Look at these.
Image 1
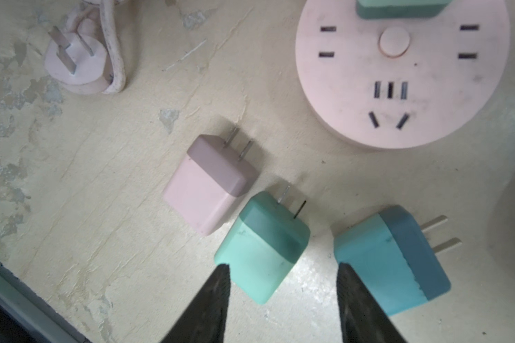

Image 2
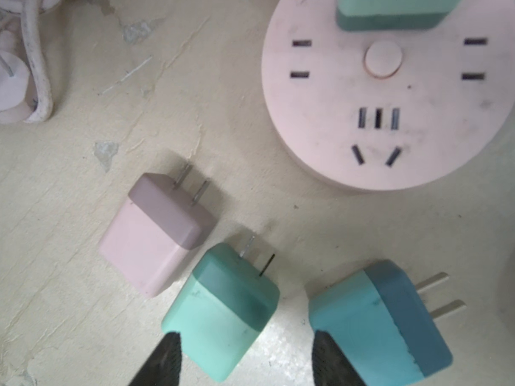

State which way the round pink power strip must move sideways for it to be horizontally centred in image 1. left
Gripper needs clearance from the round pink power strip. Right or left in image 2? left
